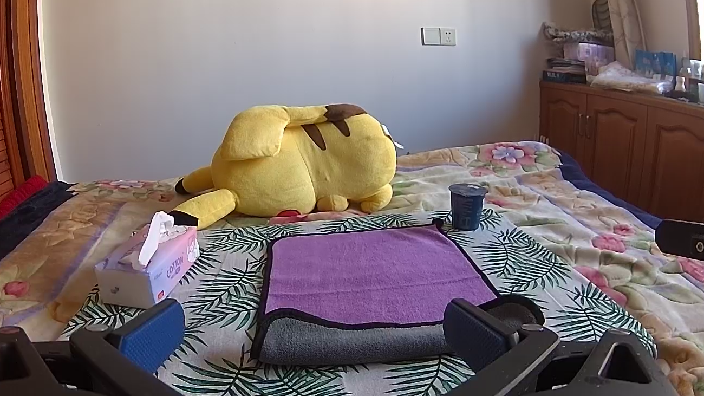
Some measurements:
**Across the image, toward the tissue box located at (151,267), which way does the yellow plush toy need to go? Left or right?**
left

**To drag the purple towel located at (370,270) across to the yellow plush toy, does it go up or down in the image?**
up

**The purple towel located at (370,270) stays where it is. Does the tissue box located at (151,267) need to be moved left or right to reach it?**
right

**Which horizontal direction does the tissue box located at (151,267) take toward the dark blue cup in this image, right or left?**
right

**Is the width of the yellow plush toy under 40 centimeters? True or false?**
true

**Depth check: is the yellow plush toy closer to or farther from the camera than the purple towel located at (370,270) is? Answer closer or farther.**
farther

